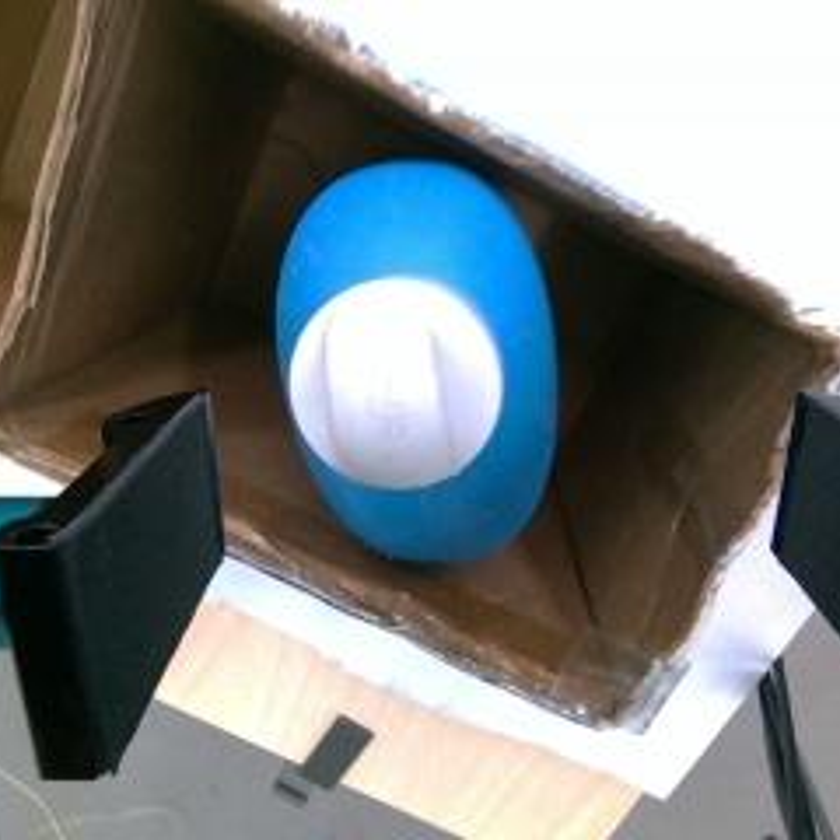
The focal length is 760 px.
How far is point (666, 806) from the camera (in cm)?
125.9
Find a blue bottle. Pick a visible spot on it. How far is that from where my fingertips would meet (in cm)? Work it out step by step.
Where the fingertips would meet: pixel (499, 470), depth ≈ 11.4 cm
Blue bottle: pixel (418, 362), depth ≈ 10.7 cm
Ahead = object depth − fingertip depth = 10.7 − 11.4 = -0.7 cm
Right of the fingertips ≈ -1.2 cm
Down from the fingertips ≈ -1.6 cm
Distance = √(ahead² + right² + down²) = √((-0.7)² + (-1.2)² + (-1.6)²) = 2.1 cm
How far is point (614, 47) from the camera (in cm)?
27.7
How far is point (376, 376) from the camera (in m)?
0.11
